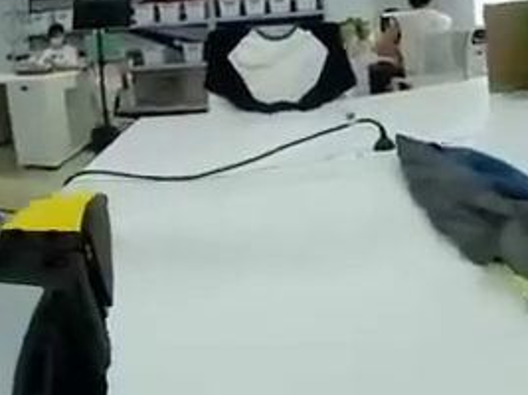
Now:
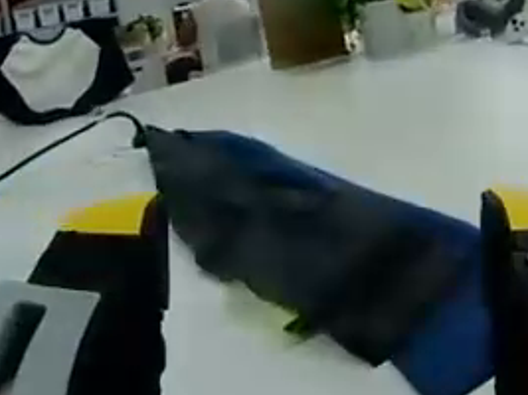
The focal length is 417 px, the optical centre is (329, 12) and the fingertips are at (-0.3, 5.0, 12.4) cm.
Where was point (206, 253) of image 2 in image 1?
[470, 244]
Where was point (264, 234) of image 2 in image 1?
[519, 235]
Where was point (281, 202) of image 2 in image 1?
[526, 212]
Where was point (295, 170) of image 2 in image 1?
out of view
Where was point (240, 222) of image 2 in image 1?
[498, 224]
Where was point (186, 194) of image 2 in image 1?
[440, 196]
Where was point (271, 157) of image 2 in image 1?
[514, 175]
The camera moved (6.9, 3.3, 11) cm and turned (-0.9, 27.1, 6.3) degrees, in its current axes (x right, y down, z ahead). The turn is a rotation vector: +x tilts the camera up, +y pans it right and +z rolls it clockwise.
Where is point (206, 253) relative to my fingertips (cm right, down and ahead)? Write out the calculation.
Same point in image 1: (470, 244)
Lens distortion: too large to triangulate
Estimated depth ~ 23.2 cm
Right of the camera ~ -8.1 cm
Down from the camera ~ 15.9 cm
From the fingertips = (right, down, depth) - fingertips = (-8.1, 15.9, 23.2) - (-0.3, 5.0, 12.4) = (-7.8, 10.9, 10.8) cm
Between the fingers? no
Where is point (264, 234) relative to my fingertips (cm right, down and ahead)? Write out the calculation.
Same point in image 1: (519, 235)
Lens distortion: too large to triangulate
Estimated depth ~ 23.5 cm
Right of the camera ~ -4.1 cm
Down from the camera ~ 14.1 cm
From the fingertips = (right, down, depth) - fingertips = (-4.1, 14.1, 23.5) - (-0.3, 5.0, 12.4) = (-3.8, 9.1, 11.1) cm
Between the fingers? no
